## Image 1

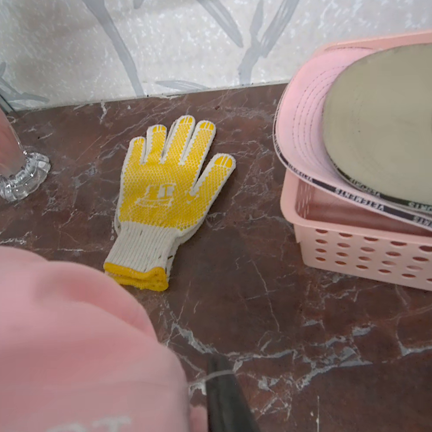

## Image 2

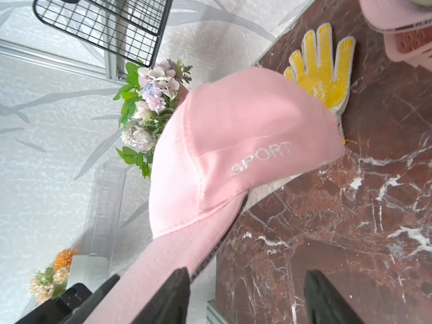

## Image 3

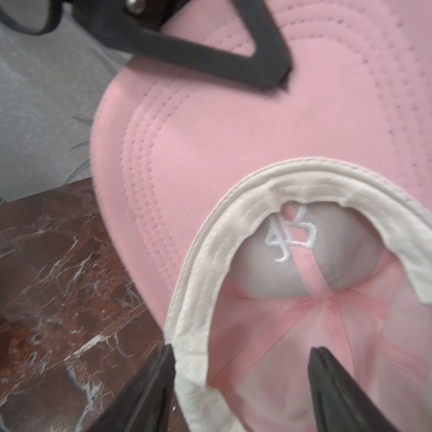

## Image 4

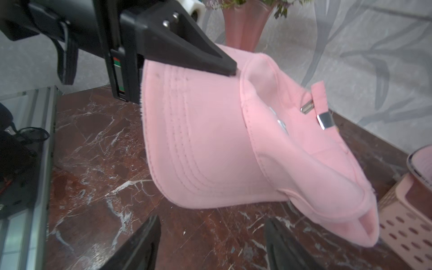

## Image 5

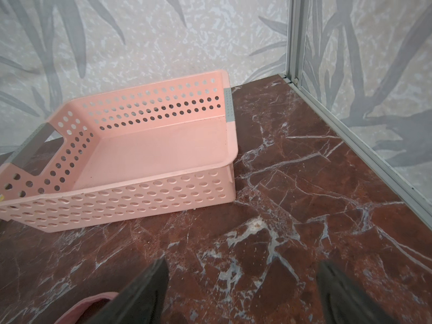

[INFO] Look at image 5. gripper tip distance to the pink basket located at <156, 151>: 28.5 centimetres.
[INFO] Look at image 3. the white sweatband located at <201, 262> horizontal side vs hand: Left.
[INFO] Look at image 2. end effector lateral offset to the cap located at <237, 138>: 0.6 centimetres to the left.
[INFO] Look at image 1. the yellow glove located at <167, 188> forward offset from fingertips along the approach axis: 26.0 centimetres.
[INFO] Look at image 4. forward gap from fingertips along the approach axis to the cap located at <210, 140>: 3.6 centimetres.
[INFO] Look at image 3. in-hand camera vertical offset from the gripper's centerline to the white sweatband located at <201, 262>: 1.4 centimetres up.
